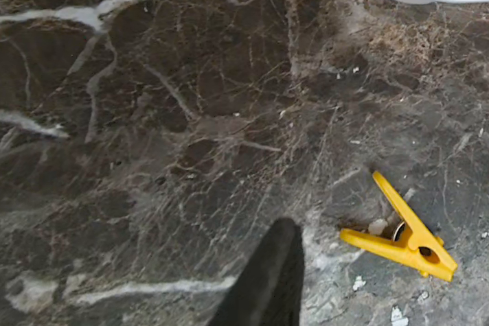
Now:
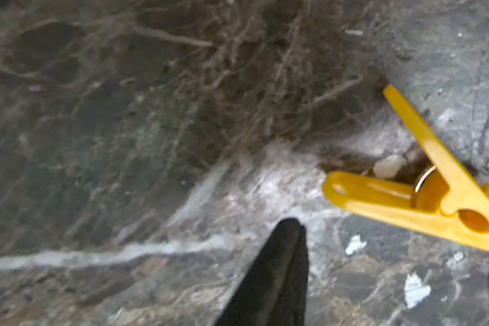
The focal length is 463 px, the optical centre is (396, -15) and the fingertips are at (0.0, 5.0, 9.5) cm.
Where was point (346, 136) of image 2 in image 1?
[352, 206]
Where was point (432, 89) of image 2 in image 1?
[400, 176]
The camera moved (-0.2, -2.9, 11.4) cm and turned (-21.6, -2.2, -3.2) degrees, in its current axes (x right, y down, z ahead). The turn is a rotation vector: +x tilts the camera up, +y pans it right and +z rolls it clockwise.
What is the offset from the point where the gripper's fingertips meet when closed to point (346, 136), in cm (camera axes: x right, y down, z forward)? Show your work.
Same point in image 1: (352, 206)
Lens distortion: small, but non-square pixels can throw off triangulation
Estimated depth: about 12.5 cm
Right of the camera: about -1.4 cm
Down from the camera: about 3.8 cm
From the fingertips = (right, down, depth) - fingertips = (-1.4, 3.8, 12.5) - (0.0, 5.0, 9.5) = (-1.4, -1.2, 3.0) cm
Between the fingers? no
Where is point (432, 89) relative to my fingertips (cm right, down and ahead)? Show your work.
Same point in image 1: (400, 176)
Lens distortion: small, but non-square pixels can throw off triangulation
Estimated depth: about 13.0 cm
Right of the camera: about 1.0 cm
Down from the camera: about 2.7 cm
From the fingertips = (right, down, depth) - fingertips = (1.0, 2.7, 13.0) - (0.0, 5.0, 9.5) = (1.0, -2.3, 3.5) cm
Between the fingers? no
